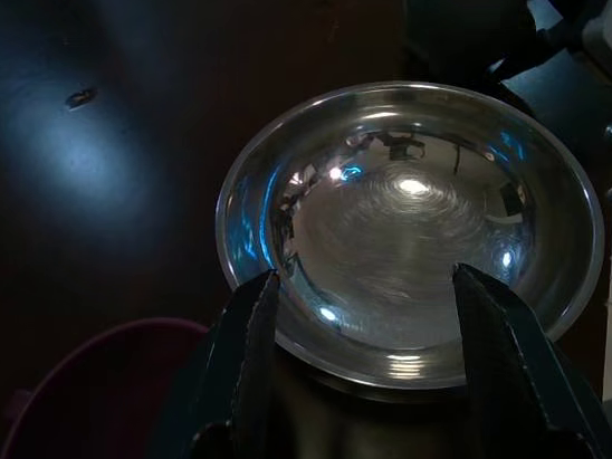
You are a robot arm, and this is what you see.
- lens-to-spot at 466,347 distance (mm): 100
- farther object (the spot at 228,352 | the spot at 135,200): spot at 135,200
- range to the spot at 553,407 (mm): 64
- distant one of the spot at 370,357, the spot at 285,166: spot at 285,166
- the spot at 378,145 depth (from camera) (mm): 257
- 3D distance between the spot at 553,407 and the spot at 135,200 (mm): 274
